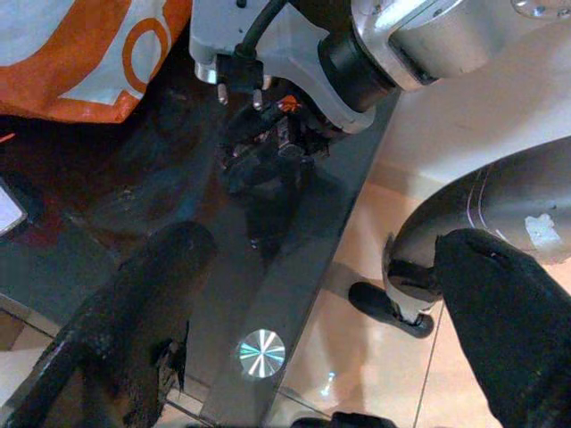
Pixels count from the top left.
[request] Quick one: depth of the surface at column 101, row 312? Answer in centimeters. Leave out the unit.
[reply] 6.1
[request] Quick one: depth of the surface at column 232, row 368? Answer in centimeters. Leave out the unit.
[reply] 21.7
[request] How far off is the surface at column 55, row 111 from whoever took this picture? Answer in centimeters. Leave out the unit.
[reply] 26.8
[request] Estimate depth: the surface at column 378, row 308. Answer in centimeters. Leave out the unit.
[reply] 74.8
[request] What's the depth of the surface at column 272, row 99 in this frame? Answer in centimeters. Leave out the unit.
[reply] 21.3
[request] I'd like the distance from the camera to the surface at column 187, row 310. Answer in centimeters. Leave out the unit.
[reply] 8.5
[request] What's the camera depth reading for the surface at column 389, row 370? Answer in centimeters. Leave out the unit.
[reply] 72.5
